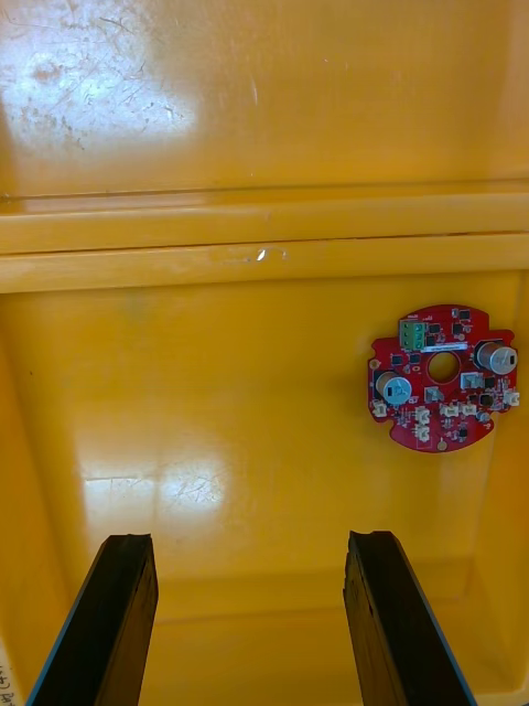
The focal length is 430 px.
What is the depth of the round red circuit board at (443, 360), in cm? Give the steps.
Physical size ≈ 9.0 cm
Endpoints: (443, 305), (443, 451)
Apparent size = 451 − 305 = 146 px
Depth = focal length × physical size ÷ apparent size = 430 × 9.0 ÷ 146 = 26.5 cm
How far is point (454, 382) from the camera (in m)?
0.257
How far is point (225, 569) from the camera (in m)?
0.310
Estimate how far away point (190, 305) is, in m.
0.244
